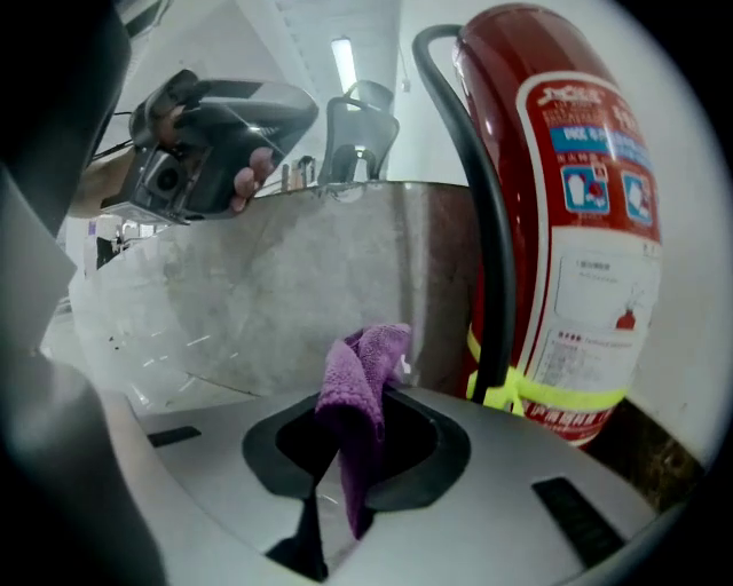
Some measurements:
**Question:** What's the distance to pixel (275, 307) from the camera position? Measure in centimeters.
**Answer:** Roughly 19.2 centimeters from the viewpoint.

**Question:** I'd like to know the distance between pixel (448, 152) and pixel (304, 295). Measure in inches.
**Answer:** Approximately 8.9 inches.

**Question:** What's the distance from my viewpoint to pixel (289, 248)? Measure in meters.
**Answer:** Somewhere near 0.179 meters.

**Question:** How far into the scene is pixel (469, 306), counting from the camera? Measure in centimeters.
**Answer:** Somewhere near 17.2 centimeters.

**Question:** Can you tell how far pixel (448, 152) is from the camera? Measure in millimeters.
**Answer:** 147 millimeters or so.

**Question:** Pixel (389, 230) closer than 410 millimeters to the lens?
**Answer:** yes

